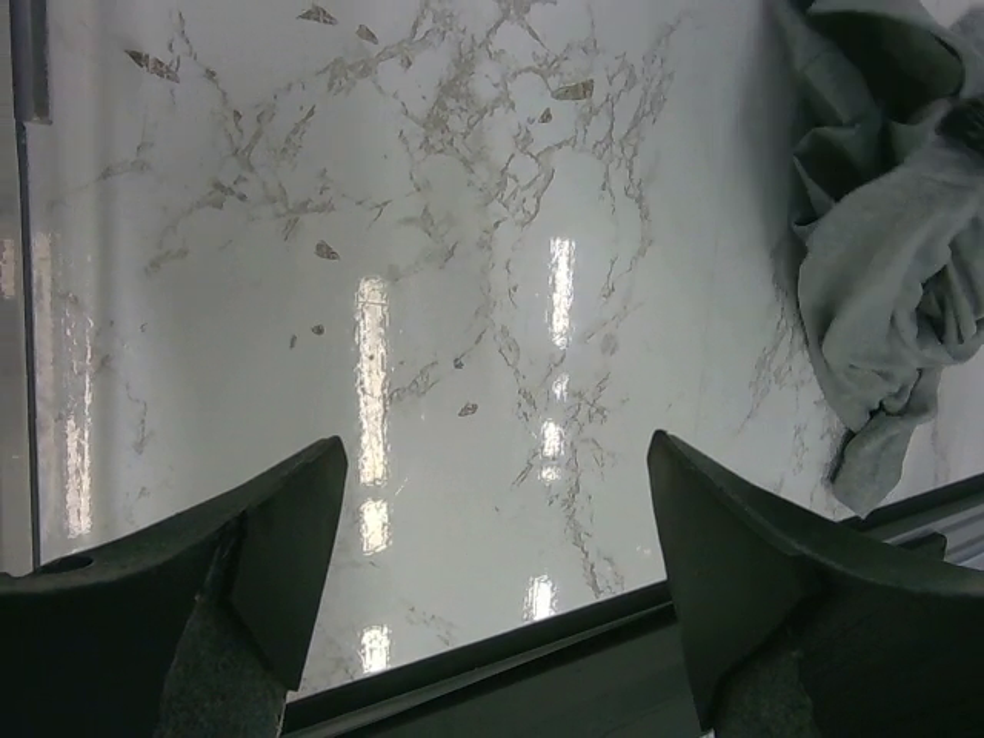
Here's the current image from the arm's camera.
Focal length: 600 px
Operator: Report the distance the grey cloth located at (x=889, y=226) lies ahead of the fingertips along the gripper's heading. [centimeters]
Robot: 21.2cm
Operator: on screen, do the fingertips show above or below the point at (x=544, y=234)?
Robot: below
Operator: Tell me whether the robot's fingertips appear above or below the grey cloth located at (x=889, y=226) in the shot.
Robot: below
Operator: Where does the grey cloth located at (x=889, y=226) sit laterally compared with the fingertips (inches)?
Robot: right 9.2in
